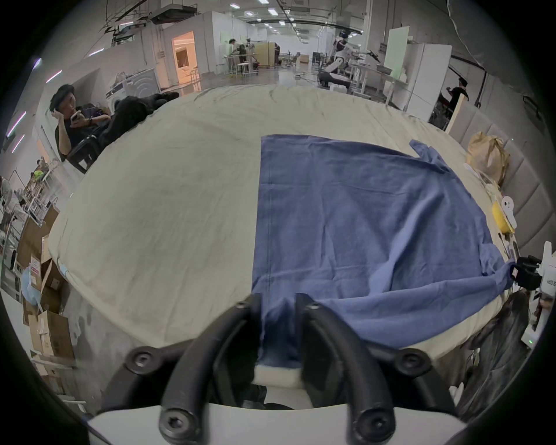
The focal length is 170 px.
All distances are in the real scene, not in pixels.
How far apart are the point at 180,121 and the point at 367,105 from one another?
841mm

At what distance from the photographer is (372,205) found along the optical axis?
236 millimetres

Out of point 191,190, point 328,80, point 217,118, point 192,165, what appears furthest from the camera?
point 328,80

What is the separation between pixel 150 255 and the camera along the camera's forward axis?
18.3cm

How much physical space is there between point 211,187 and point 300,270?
186mm

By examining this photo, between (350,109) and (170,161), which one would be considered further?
(350,109)

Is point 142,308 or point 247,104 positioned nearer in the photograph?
point 142,308

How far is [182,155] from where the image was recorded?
12.24 inches

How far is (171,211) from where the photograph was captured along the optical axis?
22.4 cm

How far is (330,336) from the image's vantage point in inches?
2.37

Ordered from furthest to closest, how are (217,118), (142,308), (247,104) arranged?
1. (247,104)
2. (217,118)
3. (142,308)

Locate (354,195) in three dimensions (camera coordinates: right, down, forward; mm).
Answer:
(122, -43, 245)

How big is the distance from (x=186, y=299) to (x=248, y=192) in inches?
6.67

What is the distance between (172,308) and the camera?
15.0 centimetres

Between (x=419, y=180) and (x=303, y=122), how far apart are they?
1.106 ft

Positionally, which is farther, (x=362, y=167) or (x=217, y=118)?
(x=217, y=118)

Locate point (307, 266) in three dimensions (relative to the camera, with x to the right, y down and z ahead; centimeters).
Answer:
(3.4, 5.1, 18.4)

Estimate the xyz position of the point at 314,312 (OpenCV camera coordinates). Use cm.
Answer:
(1.9, 4.8, 8.0)

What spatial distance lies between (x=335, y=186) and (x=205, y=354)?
0.863ft

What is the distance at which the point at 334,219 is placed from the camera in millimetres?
218

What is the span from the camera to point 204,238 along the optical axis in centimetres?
20.1

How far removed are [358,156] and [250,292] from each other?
1.085 feet

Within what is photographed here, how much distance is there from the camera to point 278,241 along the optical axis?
0.200 m
